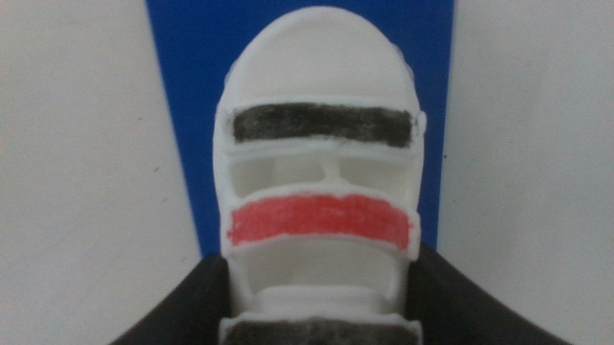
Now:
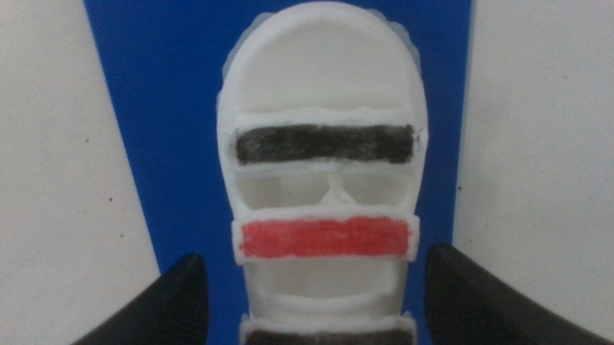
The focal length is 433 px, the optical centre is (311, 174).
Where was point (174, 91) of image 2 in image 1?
[215, 78]
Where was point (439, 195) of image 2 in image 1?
[431, 166]
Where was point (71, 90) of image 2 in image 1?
[130, 77]
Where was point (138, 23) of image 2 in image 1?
[189, 22]
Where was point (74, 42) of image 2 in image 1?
[135, 37]
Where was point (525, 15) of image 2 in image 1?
[500, 19]
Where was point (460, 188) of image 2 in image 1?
[447, 161]
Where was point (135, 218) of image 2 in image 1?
[176, 186]
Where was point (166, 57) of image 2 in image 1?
[210, 50]
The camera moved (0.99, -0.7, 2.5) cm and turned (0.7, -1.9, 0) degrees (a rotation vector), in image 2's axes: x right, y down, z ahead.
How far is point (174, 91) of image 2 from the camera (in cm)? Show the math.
Match in image 1: (215, 78)
Lens distortion: small
Corrected for the turn = (215, 78) rotated by (-0.7, 1.9, 0) degrees = (230, 84)
Parallax in x = 230 - 174 = 56 px
Pixels from centre = 230 - 311 = -81 px
Depth = (focal length * move right - pixels from centre * move ahead) / parallax = (433 * 0.99 - (-81) * 2.5) / 56 = (428.67 - (-202.5)) / 56 = 631.17 / 56 = 11.3 cm
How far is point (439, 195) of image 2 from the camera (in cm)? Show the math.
Match in image 1: (431, 166)
Lens distortion: small
Corrected for the turn = (431, 166) rotated by (-0.7, 1.9, 0) degrees = (447, 171)
Parallax in y = 171 - 195 = -24 px
Pixels from centre = 171 - 174 = -3 px
Depth = (focal length * move down - pixels from centre * move ahead) / parallax = (433 * (-0.7) - (-3) * 2.5) / (-24) = (-303.1 - (-7.5)) / (-24) = -295.6 / (-24) = 12.3 cm
